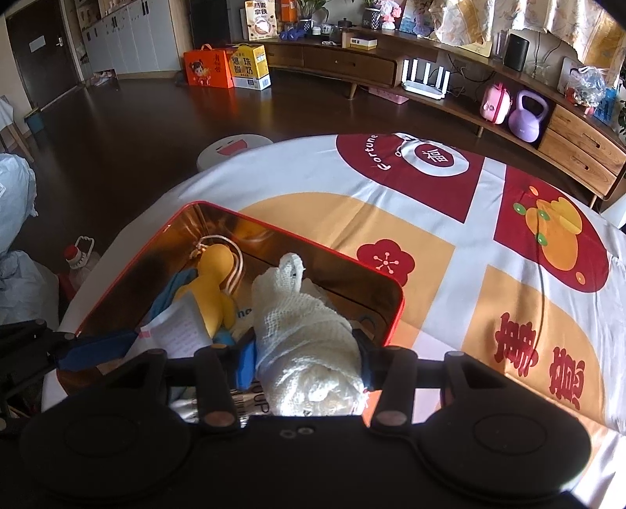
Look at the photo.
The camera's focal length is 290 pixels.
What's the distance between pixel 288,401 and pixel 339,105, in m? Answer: About 1.71 meters.
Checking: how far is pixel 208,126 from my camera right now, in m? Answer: Roughly 1.43 meters.
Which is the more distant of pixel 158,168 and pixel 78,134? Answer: Pixel 78,134 is farther.
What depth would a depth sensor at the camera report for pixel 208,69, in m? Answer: Roughly 1.66 meters from the viewpoint.
